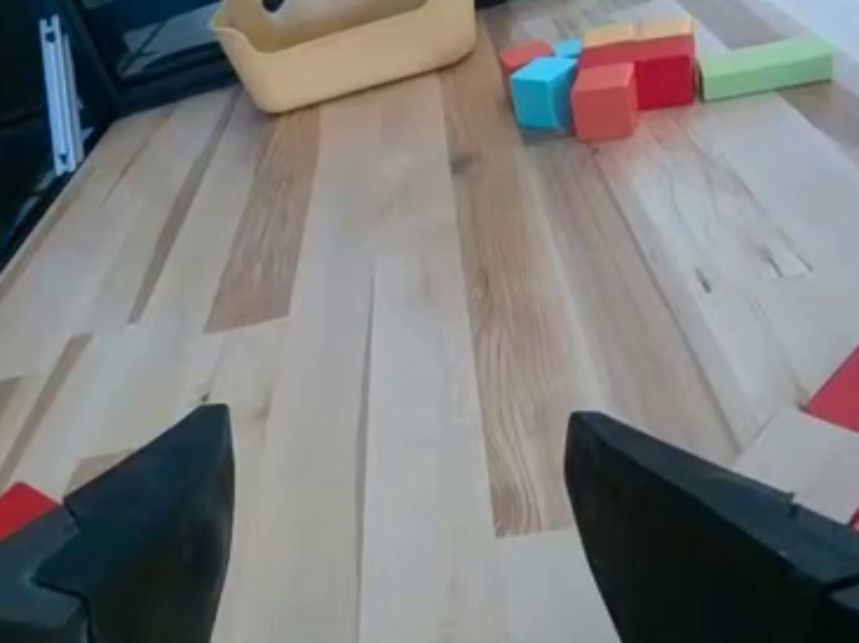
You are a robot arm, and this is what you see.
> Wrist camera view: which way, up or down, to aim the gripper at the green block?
up
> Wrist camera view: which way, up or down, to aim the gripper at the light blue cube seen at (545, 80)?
up
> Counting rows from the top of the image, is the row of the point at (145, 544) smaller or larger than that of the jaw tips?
larger
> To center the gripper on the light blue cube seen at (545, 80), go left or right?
right
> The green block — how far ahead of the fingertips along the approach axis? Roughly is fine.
13 in
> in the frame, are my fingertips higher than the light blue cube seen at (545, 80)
no
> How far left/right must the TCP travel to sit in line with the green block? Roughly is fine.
8 in to the right
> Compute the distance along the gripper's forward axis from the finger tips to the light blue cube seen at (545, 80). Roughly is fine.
14 in
